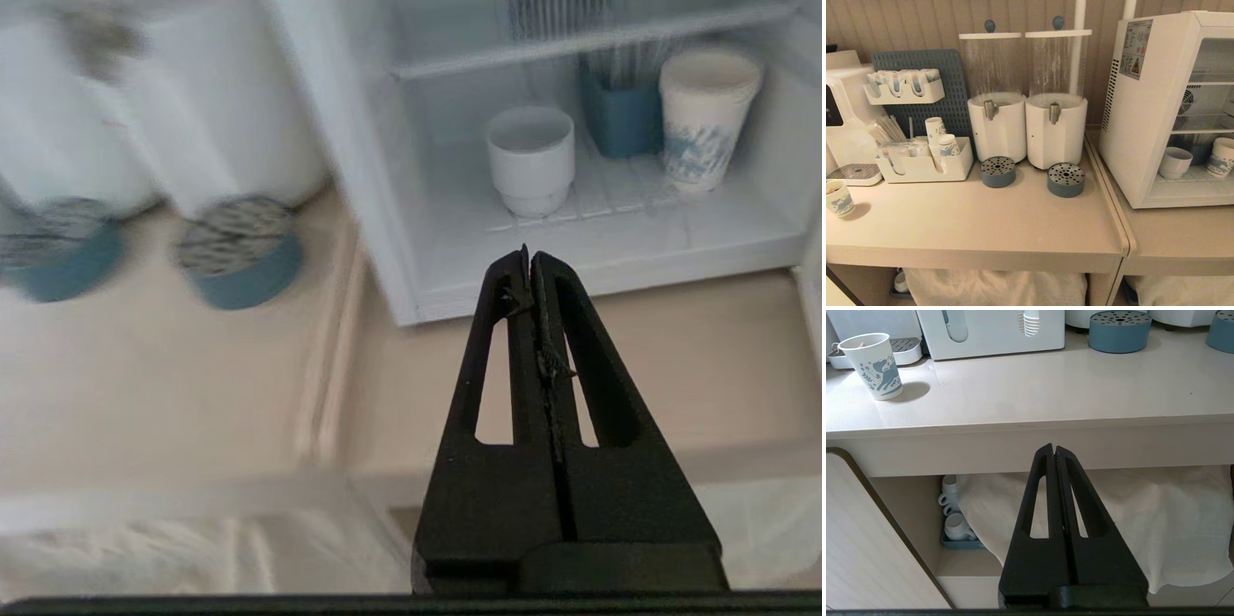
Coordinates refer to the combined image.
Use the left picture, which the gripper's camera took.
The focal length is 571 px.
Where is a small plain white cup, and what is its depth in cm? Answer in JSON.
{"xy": [530, 159], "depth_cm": 45.0}
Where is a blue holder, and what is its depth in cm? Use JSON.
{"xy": [621, 116], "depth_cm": 49.4}
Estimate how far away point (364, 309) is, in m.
0.53
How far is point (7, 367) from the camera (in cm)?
56.4
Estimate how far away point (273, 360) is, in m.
0.52
